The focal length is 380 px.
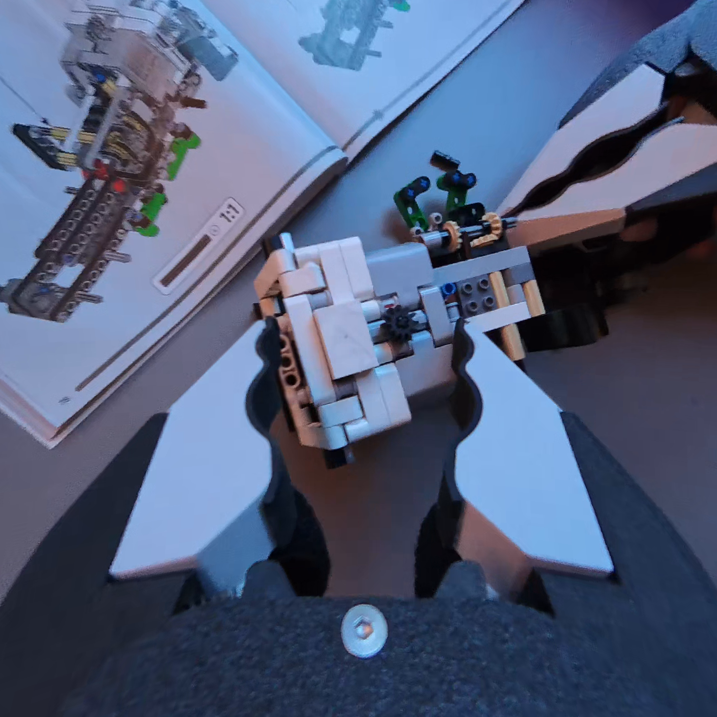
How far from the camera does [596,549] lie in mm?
61

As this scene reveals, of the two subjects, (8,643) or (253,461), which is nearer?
(8,643)

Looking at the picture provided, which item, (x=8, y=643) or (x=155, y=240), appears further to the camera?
(x=155, y=240)

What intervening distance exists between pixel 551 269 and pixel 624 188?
0.167 feet

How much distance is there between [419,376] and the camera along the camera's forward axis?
141 mm

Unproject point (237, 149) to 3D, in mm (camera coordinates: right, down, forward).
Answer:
(-54, -93, 176)

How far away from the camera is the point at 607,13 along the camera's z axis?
0.800 feet

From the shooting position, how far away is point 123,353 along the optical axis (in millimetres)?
177

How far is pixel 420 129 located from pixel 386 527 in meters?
0.217

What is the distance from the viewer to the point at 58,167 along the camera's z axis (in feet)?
0.574

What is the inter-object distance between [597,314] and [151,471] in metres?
0.213

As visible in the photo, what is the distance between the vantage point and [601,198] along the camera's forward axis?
16.5 centimetres

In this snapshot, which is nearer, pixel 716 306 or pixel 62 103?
pixel 62 103

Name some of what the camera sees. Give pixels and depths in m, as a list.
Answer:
- half-built lego truck [348, 328]: 0.130 m
- open instruction booklet [161, 56]: 0.170 m

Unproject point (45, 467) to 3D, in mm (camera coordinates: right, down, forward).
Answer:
(-136, 48, 170)

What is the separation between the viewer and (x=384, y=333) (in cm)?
13.7

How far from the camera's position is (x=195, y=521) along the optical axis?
0.068 m

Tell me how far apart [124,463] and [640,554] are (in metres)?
0.096
